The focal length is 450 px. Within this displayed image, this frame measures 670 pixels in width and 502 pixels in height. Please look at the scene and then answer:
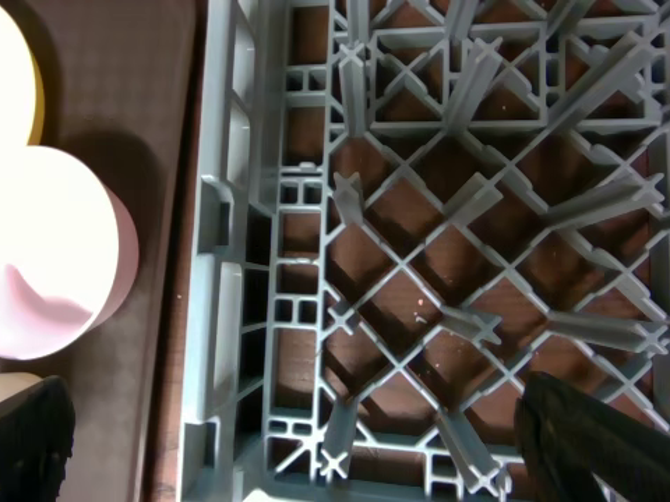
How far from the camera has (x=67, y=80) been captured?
0.291m

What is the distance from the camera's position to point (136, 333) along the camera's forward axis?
27.3cm

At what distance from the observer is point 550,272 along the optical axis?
0.849 feet

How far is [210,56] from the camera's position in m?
0.183

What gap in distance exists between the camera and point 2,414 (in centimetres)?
6.9

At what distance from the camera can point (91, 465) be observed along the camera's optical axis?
268 mm

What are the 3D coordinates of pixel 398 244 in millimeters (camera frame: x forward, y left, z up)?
(265, -35, 4)

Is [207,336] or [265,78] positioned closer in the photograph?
[207,336]

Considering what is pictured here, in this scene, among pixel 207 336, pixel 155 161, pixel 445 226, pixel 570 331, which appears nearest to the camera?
pixel 207 336

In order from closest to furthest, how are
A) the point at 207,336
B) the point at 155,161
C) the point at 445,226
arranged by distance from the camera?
1. the point at 207,336
2. the point at 445,226
3. the point at 155,161

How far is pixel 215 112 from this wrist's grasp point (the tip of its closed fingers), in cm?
13.1

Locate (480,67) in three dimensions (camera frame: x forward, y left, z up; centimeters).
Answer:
(18.4, -5.7, 7.2)

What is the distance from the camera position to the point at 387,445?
24.3 centimetres

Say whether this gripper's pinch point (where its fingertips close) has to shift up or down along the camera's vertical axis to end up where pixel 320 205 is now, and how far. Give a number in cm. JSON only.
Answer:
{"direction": "up", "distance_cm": 6.0}

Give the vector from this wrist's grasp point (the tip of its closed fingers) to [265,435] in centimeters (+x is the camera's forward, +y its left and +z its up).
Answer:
(15.2, 2.8, -6.7)

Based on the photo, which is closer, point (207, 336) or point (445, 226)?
point (207, 336)

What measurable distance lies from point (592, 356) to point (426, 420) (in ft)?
0.298

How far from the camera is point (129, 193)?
11.05 inches

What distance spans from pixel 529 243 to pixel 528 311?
3.8cm

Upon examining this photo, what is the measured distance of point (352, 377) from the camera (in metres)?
0.262

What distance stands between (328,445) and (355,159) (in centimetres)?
15.6

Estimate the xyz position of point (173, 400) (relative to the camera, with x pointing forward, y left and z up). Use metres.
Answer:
(0.270, 0.100, -0.093)

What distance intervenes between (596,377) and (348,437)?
14.0 cm

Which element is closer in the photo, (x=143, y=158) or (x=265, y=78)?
(x=265, y=78)

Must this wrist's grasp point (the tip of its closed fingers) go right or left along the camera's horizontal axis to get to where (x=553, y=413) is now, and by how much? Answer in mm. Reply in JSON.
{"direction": "right", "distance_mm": 51}

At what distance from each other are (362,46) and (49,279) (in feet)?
0.795

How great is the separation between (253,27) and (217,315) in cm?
14.0
